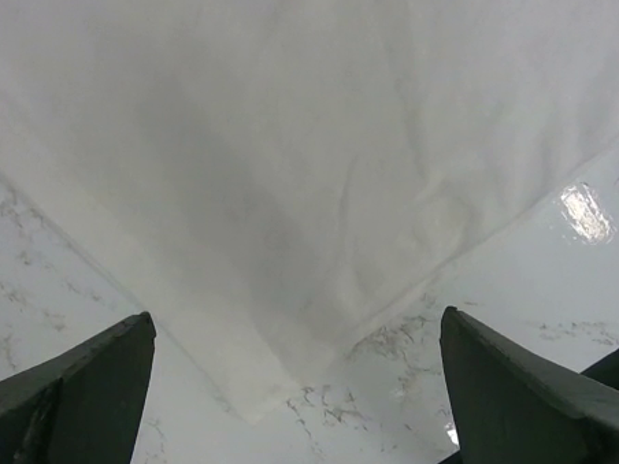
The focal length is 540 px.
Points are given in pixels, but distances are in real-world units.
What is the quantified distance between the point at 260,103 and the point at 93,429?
15.2cm

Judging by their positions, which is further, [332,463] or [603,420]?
[332,463]

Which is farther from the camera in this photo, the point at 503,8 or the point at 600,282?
the point at 600,282

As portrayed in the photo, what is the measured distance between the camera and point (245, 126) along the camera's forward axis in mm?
224

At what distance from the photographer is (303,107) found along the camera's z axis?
0.732 feet

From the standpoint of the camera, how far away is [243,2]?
213 millimetres

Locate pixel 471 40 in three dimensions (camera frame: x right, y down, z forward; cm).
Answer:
(6.5, -7.6, 21.8)

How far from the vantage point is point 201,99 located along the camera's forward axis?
221mm

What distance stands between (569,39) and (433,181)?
0.077 metres

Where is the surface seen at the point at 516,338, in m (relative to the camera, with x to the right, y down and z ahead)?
(0.098, 0.050, 0.252)

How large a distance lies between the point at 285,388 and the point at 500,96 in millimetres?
162

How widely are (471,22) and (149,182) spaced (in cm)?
14.7

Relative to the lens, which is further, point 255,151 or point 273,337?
point 273,337

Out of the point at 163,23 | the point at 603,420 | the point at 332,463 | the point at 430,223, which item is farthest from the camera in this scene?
the point at 332,463

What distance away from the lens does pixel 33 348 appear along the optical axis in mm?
246

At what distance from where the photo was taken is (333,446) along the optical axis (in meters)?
0.264

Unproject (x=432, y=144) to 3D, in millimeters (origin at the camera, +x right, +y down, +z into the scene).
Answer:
(51, -37, 228)

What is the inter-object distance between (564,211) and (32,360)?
25.3 centimetres

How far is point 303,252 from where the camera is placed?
238mm

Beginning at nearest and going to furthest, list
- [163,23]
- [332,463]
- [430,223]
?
[163,23], [430,223], [332,463]

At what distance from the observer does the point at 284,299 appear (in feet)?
0.799

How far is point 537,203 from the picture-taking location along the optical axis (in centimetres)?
23.5

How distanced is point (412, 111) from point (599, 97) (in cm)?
7.8
